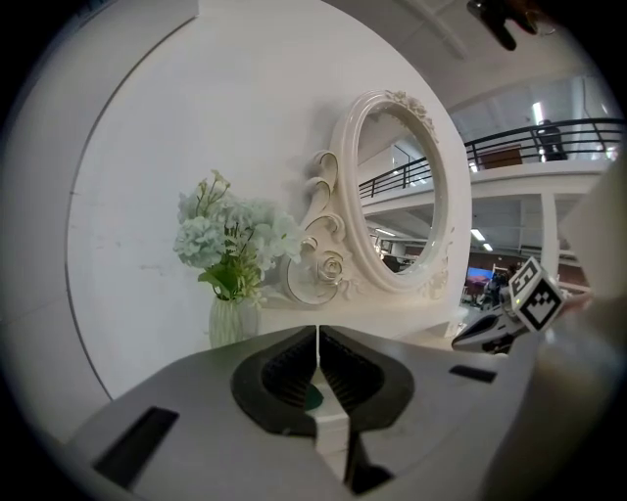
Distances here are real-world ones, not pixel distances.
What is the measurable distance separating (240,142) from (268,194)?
0.14 meters

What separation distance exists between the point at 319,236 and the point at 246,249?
0.17 metres

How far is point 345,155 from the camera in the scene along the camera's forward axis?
0.887ft

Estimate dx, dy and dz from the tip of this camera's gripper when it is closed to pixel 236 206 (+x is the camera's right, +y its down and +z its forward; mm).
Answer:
(-79, -94, 12)

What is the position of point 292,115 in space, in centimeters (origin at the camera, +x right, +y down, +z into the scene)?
(-5.6, -33.8, 28.7)

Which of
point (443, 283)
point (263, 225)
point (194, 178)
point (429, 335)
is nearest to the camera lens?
point (263, 225)

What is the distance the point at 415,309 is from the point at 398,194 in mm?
3459

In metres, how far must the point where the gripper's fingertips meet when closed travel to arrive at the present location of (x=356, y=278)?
0.23

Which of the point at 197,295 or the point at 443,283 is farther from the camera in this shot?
the point at 443,283

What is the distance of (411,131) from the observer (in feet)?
1.41

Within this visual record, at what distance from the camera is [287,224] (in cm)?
15.5

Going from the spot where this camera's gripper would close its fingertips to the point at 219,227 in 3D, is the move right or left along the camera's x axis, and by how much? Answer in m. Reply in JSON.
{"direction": "left", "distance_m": 0.088}

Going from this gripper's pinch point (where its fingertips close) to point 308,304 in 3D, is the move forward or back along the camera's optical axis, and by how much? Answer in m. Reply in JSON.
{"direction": "forward", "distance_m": 0.175}

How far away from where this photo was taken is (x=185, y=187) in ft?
0.75

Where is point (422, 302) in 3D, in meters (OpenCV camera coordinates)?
(0.393, 0.188, 0.452)

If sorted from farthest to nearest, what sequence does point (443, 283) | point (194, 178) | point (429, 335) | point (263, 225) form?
point (443, 283), point (429, 335), point (194, 178), point (263, 225)

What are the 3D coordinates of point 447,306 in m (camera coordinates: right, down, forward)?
(0.616, 0.258, 0.526)

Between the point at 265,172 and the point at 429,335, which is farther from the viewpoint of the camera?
the point at 429,335

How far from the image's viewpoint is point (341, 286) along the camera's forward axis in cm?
31.4

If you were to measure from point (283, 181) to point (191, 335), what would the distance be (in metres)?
0.40

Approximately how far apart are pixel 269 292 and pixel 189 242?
0.634ft

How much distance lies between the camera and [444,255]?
1.531ft

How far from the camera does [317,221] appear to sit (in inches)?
10.87

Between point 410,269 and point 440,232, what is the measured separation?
0.21 metres

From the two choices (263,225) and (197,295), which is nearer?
(263,225)

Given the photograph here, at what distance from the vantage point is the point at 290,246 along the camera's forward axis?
0.15 meters

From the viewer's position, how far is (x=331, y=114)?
12.52 inches
